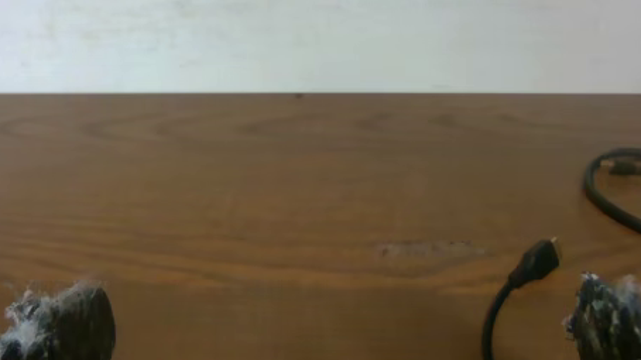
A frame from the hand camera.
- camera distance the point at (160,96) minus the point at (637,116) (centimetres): 9.8
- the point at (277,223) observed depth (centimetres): 39.1
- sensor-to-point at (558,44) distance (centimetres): 55.3
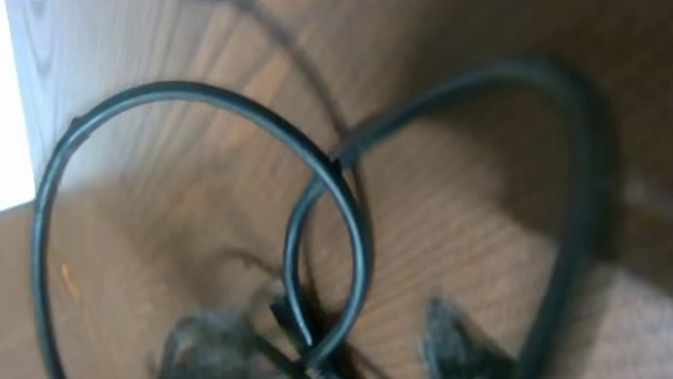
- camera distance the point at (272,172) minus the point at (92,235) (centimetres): -36.2
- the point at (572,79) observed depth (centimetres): 9.2
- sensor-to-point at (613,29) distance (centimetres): 8.4
